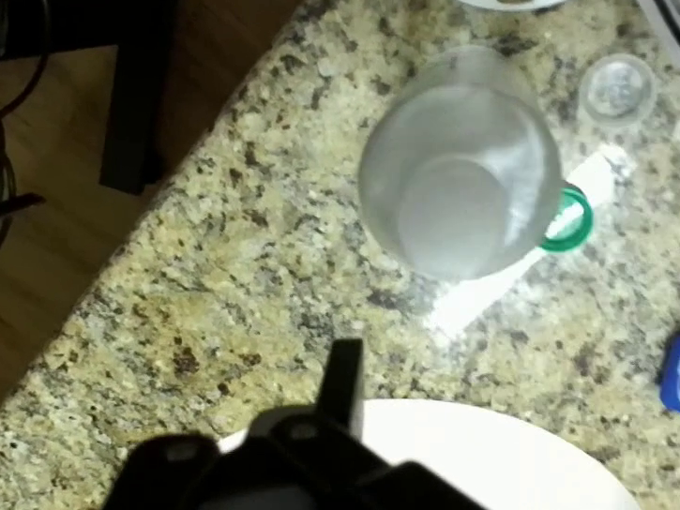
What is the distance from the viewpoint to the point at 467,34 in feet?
0.948

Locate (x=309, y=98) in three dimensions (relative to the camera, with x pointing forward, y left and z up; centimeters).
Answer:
(31.4, 1.3, 6.9)

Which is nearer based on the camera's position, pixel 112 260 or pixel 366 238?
pixel 366 238

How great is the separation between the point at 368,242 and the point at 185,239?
9.1 cm

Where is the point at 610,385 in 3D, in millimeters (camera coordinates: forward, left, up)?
(337, -138, -67)

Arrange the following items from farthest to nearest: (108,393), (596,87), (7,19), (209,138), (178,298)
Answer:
(7,19) > (108,393) > (178,298) > (209,138) > (596,87)

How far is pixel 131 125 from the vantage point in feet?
4.150

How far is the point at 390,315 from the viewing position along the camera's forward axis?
1.136ft

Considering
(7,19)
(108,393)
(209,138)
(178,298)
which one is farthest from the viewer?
(7,19)

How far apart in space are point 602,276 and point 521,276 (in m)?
0.039

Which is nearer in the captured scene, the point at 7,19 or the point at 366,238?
the point at 366,238

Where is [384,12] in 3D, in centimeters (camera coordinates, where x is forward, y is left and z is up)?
(29.3, -1.9, 10.1)

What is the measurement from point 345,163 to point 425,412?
14.1 centimetres

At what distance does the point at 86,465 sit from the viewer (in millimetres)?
422

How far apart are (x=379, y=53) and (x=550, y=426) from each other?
20.8cm

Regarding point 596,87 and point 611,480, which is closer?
point 596,87

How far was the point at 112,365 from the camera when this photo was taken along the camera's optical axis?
15.39 inches

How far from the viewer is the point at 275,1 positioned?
1.177 metres

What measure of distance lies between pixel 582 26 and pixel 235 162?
16.5cm

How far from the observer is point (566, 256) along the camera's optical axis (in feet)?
1.037

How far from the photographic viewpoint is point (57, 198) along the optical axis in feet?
4.522

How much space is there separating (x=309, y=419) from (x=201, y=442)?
18 mm

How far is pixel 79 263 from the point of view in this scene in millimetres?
1427
